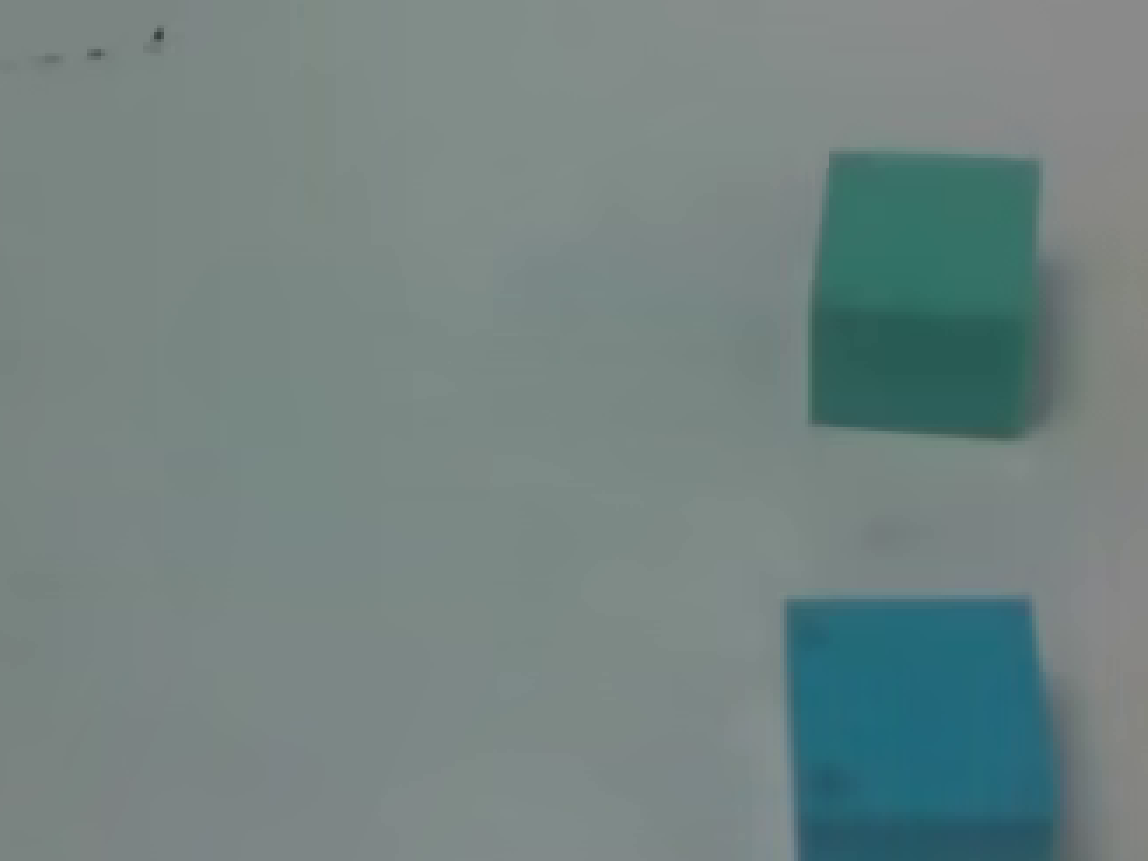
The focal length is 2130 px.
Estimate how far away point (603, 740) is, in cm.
38.4
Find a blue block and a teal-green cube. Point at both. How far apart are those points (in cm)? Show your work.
Blue block: pixel (925, 778), depth: about 33.4 cm
Teal-green cube: pixel (925, 267), depth: about 38.6 cm
Offset across the image: about 8.4 cm
Depth offset = 38.6 - 33.4 = 5.2 cm
Straight-line distance = sqrt(offset across the image^2 + depth offset^2) = sqrt(8.4^2 + 5.2^2) = 9.9 cm
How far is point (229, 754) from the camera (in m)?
0.40
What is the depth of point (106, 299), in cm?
47.5
